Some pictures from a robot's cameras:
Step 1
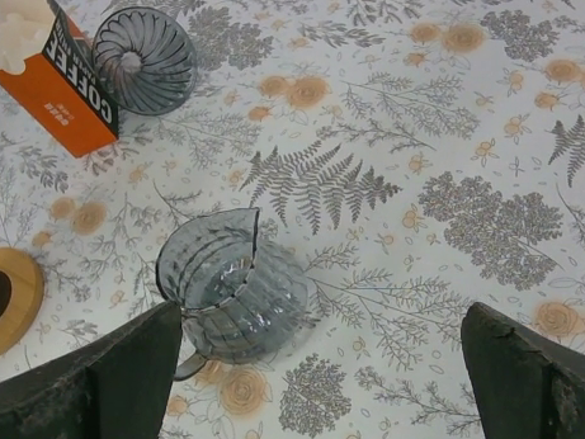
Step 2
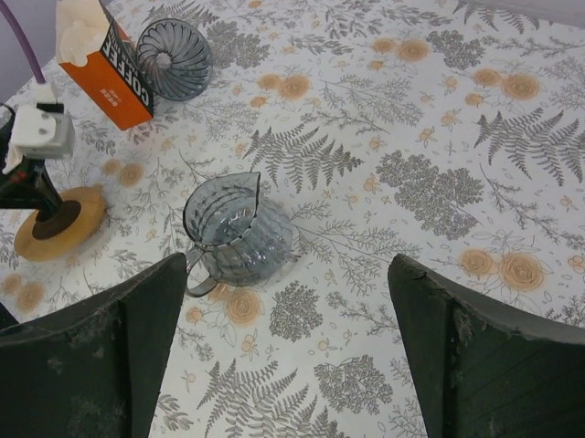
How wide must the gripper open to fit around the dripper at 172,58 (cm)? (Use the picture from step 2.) 10.7
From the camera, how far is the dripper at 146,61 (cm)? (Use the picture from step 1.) 58.6
